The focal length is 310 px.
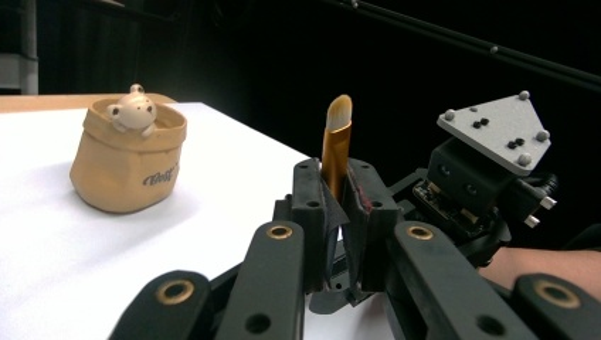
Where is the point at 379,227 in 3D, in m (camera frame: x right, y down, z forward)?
(0.020, 0.014, 0.078)

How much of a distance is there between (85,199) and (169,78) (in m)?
1.098

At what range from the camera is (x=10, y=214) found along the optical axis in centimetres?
21.9

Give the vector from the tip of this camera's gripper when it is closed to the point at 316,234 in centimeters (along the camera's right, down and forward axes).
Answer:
(-0.5, 0.9, -3.4)

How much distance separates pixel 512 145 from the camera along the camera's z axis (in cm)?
15.7

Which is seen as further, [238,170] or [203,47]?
[203,47]

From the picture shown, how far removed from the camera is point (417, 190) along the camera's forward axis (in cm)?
20.1

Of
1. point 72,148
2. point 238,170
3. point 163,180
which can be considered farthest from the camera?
point 238,170

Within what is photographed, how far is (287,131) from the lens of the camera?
97.3cm

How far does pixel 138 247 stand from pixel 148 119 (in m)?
0.097

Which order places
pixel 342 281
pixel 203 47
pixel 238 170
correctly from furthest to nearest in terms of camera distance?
pixel 203 47, pixel 238 170, pixel 342 281

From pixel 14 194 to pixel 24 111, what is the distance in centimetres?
21.9

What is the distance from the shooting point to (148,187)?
0.842 feet

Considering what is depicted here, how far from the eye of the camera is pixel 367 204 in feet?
0.264

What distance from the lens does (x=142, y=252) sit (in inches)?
9.04

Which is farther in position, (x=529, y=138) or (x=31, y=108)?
(x=31, y=108)

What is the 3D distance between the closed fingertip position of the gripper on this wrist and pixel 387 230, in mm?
38

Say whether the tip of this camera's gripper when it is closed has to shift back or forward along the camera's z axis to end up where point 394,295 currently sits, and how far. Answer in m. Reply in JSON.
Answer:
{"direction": "back", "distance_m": 0.039}

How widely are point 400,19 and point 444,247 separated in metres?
0.849

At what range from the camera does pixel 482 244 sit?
180mm

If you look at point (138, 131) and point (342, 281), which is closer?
point (342, 281)

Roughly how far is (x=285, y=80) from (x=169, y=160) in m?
0.739

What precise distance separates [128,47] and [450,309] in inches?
75.26

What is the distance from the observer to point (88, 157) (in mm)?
237

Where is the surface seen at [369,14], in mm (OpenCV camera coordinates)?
(180, -410, 806)

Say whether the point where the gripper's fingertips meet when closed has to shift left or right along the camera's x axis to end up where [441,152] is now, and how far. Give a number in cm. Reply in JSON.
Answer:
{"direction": "right", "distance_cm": 7.2}

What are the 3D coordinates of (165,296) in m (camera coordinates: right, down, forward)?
(-0.024, 0.022, 0.054)
